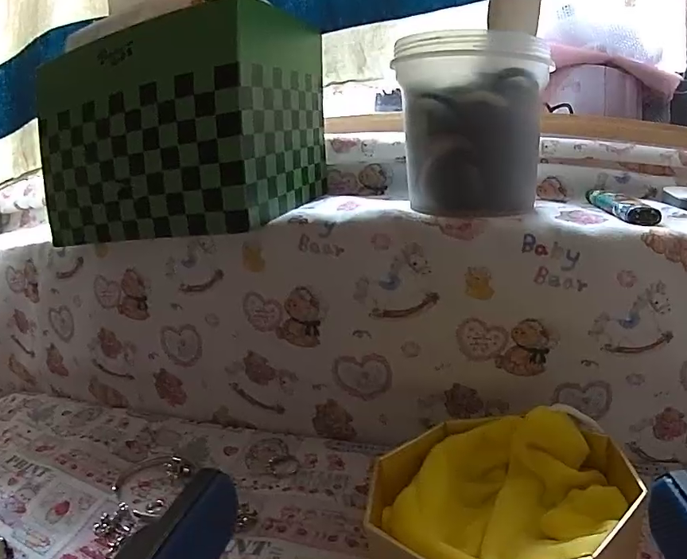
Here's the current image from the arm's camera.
### Say the depth of the point at (378,60). Measure in cm.
32.6 centimetres

### How far into the scene is the point at (140,369), counting from the camera (cm)?
34.7 centimetres

### distance from camera to the point at (87,555) (cm)?
20.9 centimetres

### What is the distance between the camera and the point at (95,167) (cm)?
28.1 centimetres

### Now determine: the point at (595,488) or the point at (167,161), which is farther from the camera?
the point at (167,161)

